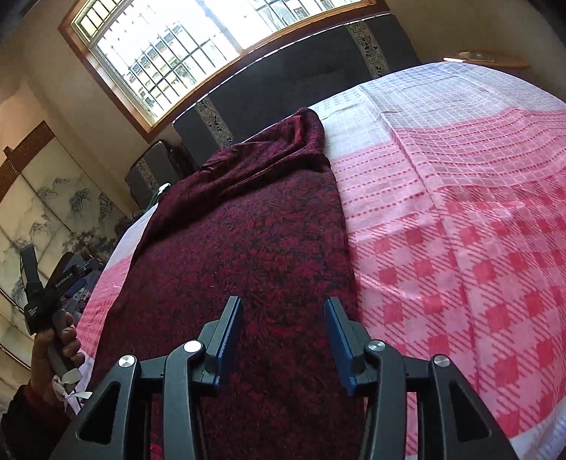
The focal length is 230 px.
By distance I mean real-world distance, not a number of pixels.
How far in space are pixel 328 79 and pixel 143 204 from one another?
1655mm

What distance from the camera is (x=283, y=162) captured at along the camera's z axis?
0.276 meters

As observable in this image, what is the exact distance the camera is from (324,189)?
0.711 feet

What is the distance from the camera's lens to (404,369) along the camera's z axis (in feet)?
0.193

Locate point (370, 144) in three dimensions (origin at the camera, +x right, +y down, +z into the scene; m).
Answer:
(0.108, -0.108, 0.257)

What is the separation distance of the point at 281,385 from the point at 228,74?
63.36 inches

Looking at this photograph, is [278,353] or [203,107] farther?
[203,107]

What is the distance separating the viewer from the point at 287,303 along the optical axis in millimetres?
143

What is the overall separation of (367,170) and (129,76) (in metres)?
2.226

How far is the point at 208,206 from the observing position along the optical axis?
34.3 centimetres

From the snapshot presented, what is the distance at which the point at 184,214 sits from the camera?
1.194 feet

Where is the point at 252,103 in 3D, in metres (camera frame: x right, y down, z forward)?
(-0.178, -0.739, 1.187)

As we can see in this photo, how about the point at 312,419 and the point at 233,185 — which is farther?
the point at 233,185

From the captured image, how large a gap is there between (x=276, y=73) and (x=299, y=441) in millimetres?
1375

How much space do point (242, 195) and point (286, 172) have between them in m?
0.072

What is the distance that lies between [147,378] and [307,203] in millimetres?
187

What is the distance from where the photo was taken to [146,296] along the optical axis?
26.3 centimetres

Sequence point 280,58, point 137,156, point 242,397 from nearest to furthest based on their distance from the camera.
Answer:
point 242,397 < point 280,58 < point 137,156

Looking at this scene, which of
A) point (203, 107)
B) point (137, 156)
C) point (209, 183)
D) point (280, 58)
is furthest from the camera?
point (137, 156)

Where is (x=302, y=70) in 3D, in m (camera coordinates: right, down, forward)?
(0.103, -0.859, 1.017)

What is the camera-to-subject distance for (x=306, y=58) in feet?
3.195

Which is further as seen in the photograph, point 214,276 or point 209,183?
point 209,183

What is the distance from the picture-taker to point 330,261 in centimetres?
14.9
